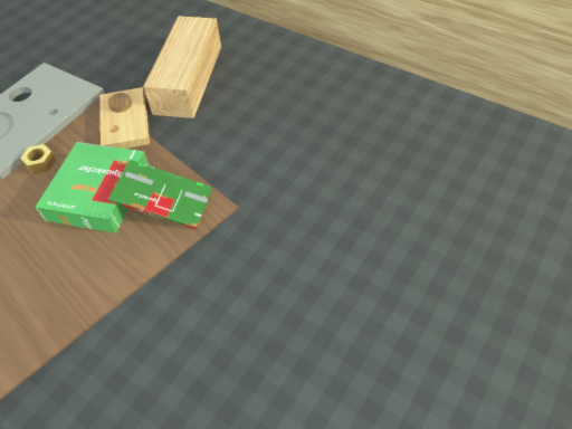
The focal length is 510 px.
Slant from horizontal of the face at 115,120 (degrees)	1
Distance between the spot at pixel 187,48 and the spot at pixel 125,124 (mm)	110
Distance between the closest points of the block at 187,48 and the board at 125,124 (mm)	6
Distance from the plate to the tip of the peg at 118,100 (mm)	7
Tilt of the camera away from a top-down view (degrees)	36
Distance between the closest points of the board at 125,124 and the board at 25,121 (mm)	8
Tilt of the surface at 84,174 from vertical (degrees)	90
